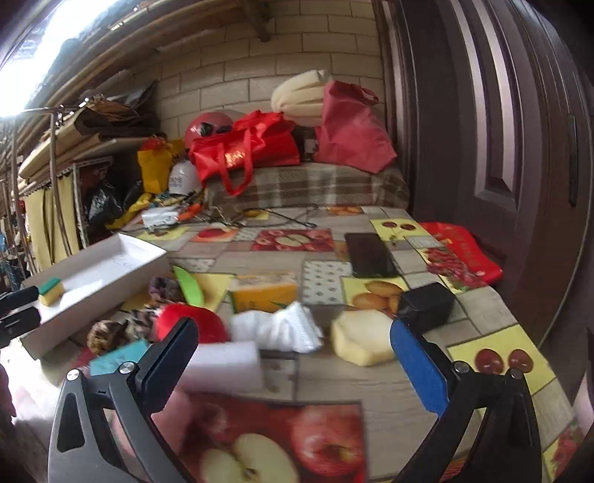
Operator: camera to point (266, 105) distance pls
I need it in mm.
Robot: 955 mm.
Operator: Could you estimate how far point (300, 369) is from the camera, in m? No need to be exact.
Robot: 0.19 m.
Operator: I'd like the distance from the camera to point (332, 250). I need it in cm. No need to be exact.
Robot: 42 cm.
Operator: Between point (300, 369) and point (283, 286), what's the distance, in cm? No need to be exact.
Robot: 9 cm.
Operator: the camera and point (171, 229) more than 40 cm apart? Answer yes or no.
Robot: Yes.
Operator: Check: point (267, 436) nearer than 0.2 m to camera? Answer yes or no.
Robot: Yes.
